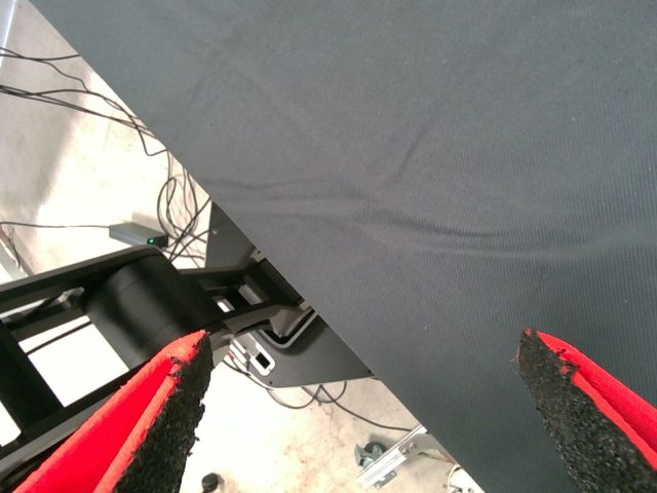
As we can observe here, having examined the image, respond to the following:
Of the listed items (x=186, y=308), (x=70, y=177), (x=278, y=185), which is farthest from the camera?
(x=70, y=177)

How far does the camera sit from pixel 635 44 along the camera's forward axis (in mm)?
138

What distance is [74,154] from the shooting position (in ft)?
5.963

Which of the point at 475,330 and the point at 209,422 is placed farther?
the point at 209,422

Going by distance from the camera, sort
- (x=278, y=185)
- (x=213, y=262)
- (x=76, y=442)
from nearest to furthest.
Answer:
(x=76, y=442)
(x=278, y=185)
(x=213, y=262)

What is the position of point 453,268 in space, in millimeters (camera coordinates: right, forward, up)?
(55, 179, -7)

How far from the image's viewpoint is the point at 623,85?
0.463 ft

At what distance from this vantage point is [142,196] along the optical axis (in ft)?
5.529

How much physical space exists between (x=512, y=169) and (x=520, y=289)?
0.050 metres

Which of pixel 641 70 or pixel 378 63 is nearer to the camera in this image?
pixel 641 70

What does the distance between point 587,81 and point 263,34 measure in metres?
0.147

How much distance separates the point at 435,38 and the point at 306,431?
1.543 m

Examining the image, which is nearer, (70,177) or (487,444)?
(487,444)

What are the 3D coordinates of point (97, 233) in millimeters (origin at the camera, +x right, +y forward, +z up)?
(-1102, 1848, 96)

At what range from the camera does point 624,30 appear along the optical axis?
0.454 ft

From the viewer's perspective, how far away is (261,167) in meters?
0.213

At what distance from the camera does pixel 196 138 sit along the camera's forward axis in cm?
22.7

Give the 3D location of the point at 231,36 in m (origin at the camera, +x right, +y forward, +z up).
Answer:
(-0.052, 0.205, 0.114)

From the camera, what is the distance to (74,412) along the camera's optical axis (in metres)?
0.360

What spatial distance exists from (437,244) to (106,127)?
1905 millimetres

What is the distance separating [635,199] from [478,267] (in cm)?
6.2

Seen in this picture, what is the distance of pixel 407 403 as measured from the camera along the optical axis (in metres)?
0.201

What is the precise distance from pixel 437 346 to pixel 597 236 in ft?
0.269
